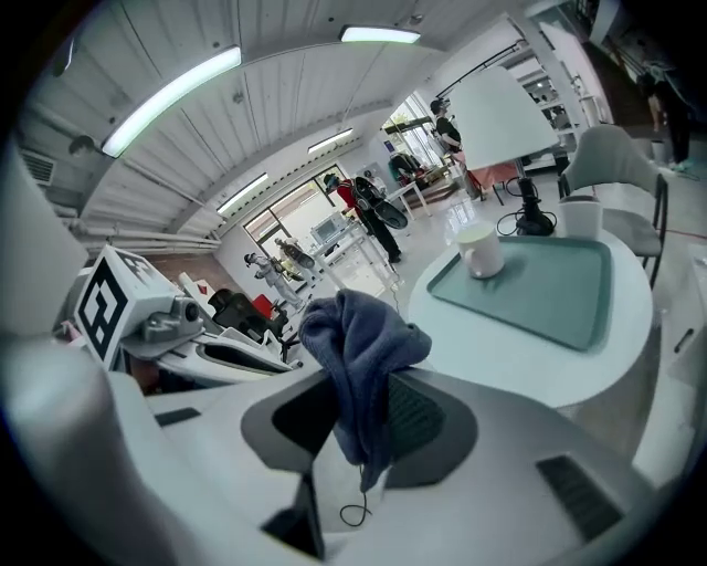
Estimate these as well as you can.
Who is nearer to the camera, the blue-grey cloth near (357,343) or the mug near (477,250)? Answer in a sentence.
Between the blue-grey cloth near (357,343) and the mug near (477,250), the one that comes first in depth is the blue-grey cloth.
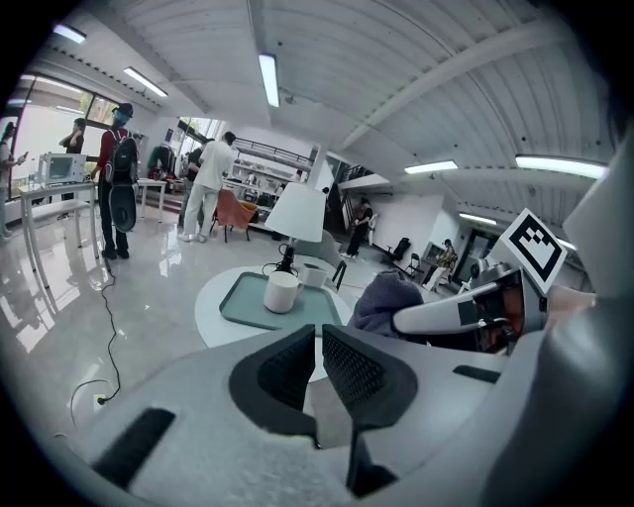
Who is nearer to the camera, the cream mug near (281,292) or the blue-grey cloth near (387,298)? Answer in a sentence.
Between the cream mug near (281,292) and the blue-grey cloth near (387,298), the one that comes first in depth is the blue-grey cloth.
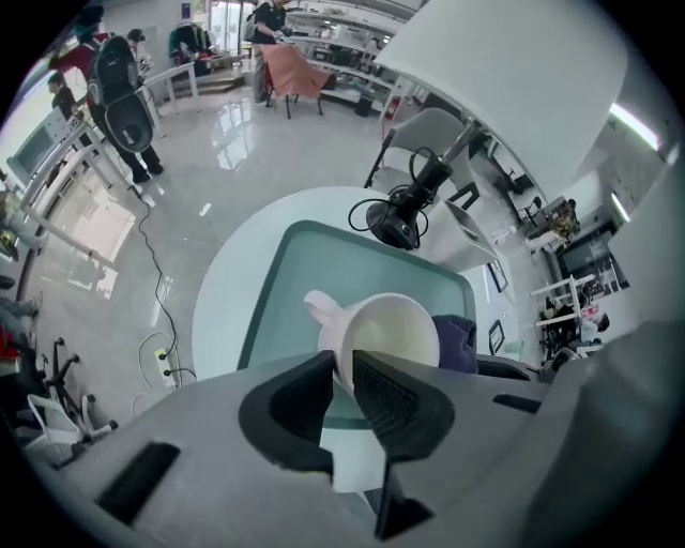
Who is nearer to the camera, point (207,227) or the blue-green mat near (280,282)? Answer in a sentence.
Between point (207,227) and the blue-green mat near (280,282), the one that comes first in depth is the blue-green mat near (280,282).
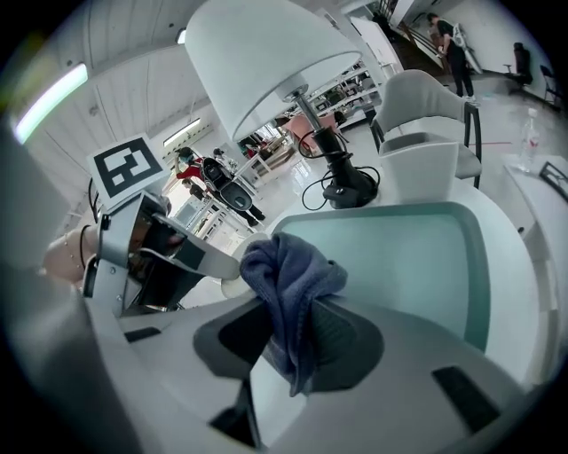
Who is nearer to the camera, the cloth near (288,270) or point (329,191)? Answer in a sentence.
Between the cloth near (288,270) and point (329,191), the one that comes first in depth is the cloth near (288,270).
